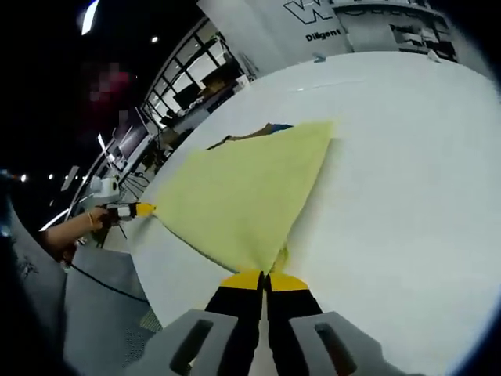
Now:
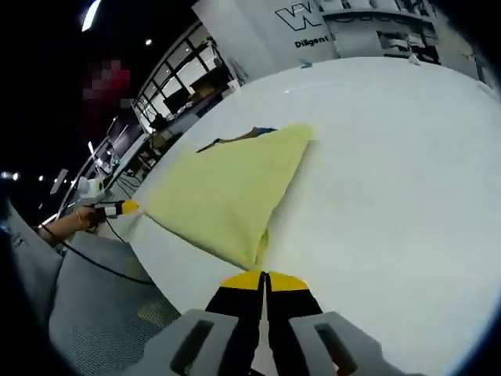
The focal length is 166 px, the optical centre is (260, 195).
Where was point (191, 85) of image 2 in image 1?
[202, 81]
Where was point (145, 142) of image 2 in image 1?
[150, 143]
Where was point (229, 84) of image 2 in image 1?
[238, 80]
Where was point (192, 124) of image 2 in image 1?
[202, 120]
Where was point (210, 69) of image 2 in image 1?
[220, 64]
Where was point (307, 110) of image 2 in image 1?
[323, 112]
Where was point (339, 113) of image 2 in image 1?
[362, 119]
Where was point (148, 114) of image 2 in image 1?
[159, 110]
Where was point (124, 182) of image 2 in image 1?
[131, 182]
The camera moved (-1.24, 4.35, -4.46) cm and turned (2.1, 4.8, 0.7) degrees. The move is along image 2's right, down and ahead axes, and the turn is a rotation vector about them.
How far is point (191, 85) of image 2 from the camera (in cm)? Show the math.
Match in image 1: (202, 81)
Lens distortion: too large to triangulate
Depth by eye ≈ 310.3 cm
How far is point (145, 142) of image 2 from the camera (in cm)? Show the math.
Match in image 1: (150, 143)
Lens distortion: too large to triangulate
Depth by eye ≈ 63.9 cm
